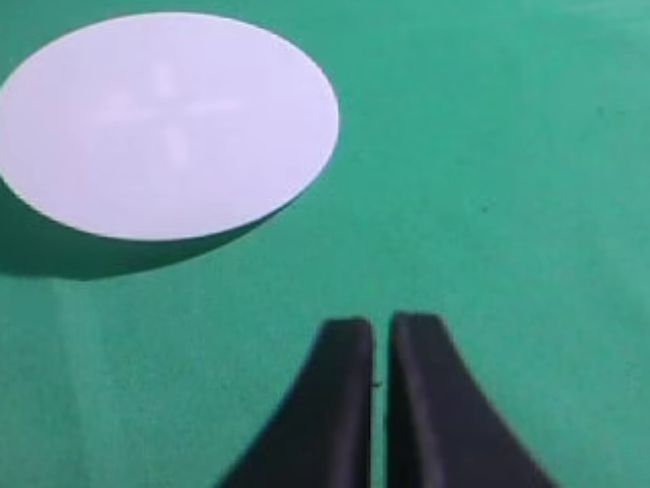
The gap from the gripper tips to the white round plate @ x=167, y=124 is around 0.234 m.
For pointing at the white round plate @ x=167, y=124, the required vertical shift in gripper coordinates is down.
